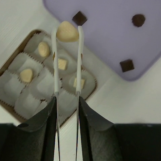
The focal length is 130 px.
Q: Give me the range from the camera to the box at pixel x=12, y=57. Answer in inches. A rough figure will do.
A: About 12 in
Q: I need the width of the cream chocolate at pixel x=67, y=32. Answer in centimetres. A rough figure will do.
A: About 3 cm
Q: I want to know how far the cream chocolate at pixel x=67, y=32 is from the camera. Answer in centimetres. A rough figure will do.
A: About 17 cm
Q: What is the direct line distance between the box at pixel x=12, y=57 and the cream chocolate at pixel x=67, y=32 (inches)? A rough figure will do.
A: About 7 in
